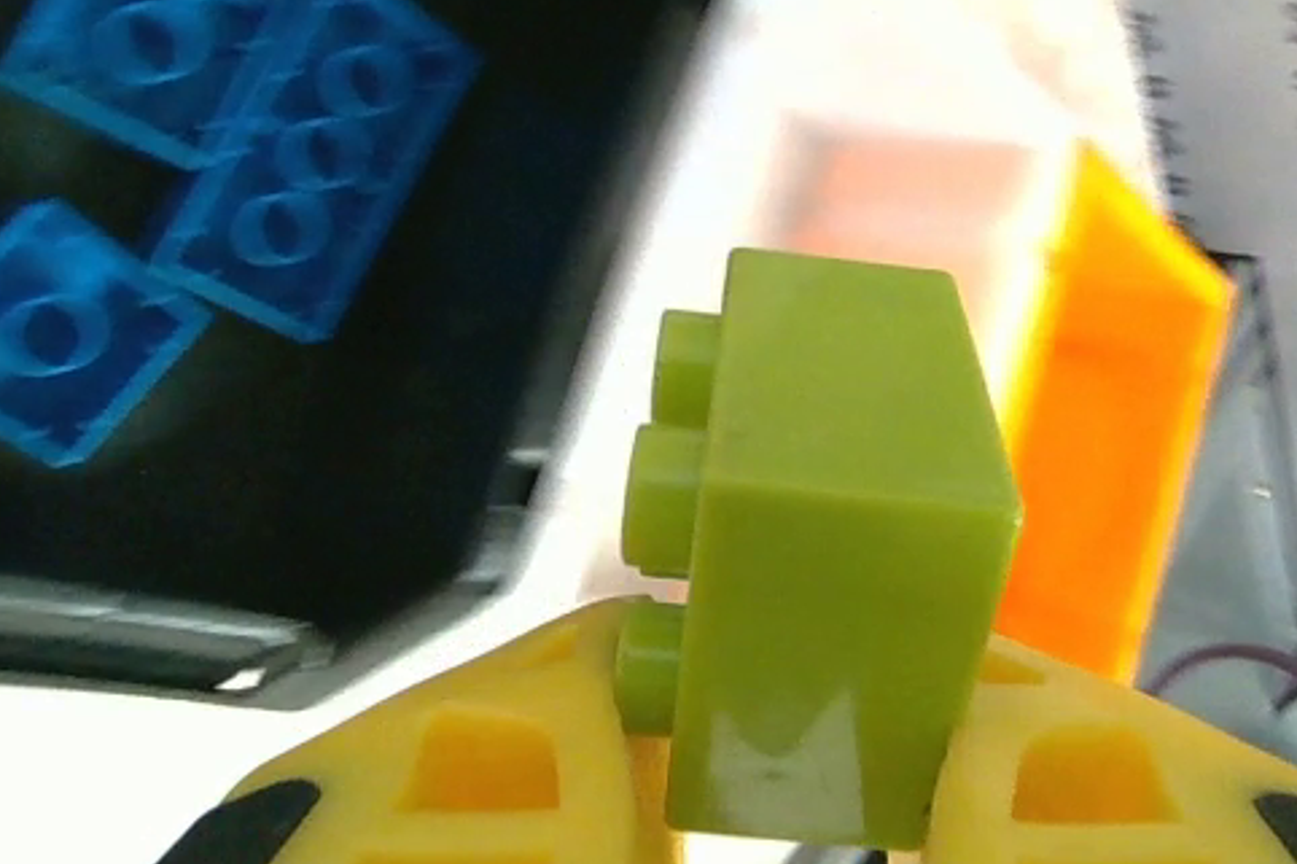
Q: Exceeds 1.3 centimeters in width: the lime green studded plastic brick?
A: yes
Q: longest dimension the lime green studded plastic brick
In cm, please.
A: 4.4 centimeters
